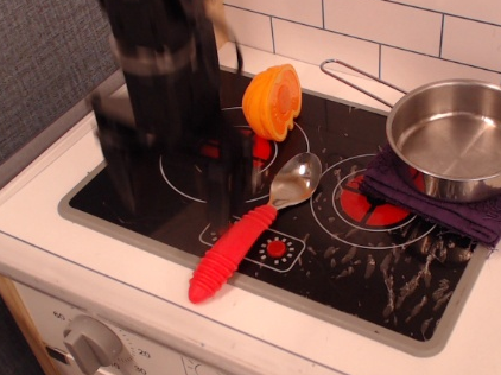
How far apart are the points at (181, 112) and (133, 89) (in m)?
0.026
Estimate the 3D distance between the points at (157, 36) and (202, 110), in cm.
5.9
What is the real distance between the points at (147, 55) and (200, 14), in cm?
3.2
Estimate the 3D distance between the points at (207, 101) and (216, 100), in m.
0.007
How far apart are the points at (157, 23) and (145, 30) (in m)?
0.008
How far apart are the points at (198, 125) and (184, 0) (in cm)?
7.2
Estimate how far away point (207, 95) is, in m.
0.388
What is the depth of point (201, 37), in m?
0.366
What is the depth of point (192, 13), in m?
0.340
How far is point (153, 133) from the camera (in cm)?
37.5
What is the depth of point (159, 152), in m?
0.398
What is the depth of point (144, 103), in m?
0.367
